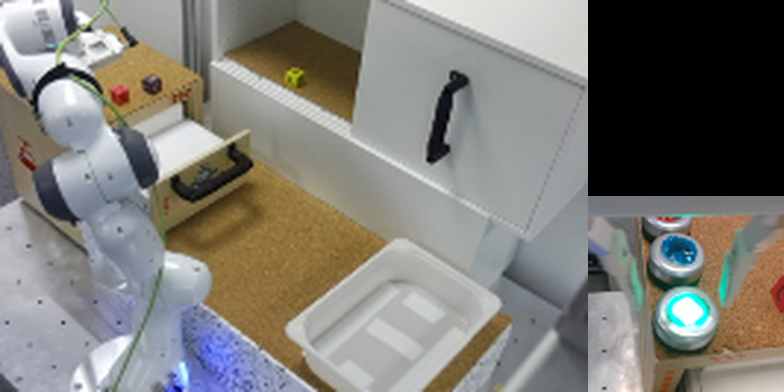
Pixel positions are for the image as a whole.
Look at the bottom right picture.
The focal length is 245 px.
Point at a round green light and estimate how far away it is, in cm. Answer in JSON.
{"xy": [685, 313], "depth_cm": 24.6}
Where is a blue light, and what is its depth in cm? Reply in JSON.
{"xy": [675, 255], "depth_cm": 28.7}
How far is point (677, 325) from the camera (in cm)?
24.0
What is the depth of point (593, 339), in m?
0.710
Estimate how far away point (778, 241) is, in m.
0.393
